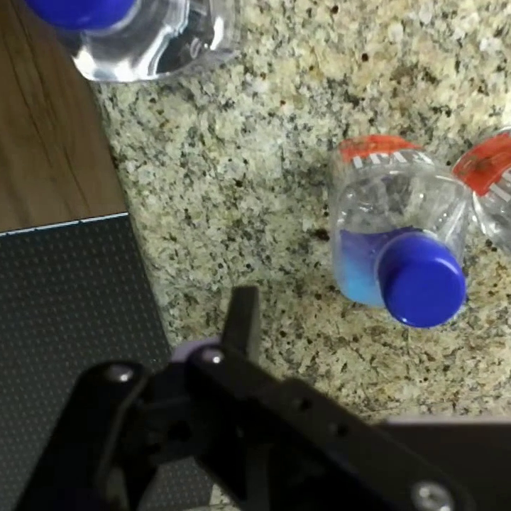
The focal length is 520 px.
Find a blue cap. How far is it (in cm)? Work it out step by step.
Pixel: (418, 268)
Opposite edges: (410, 233), (433, 326)
Apparent size = sqrt((433 - 410)**2 + (326 - 233)**2) = 96 px
Actual size ~ 3.5 cm
Distance from the camera = focal length * actual size / apparent size = 520 * 3.5 / 96 = 19.0 cm
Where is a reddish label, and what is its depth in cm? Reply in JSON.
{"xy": [481, 167], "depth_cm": 29.6}
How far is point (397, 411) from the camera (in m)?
0.422
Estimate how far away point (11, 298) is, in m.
1.355
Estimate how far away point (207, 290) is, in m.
0.386
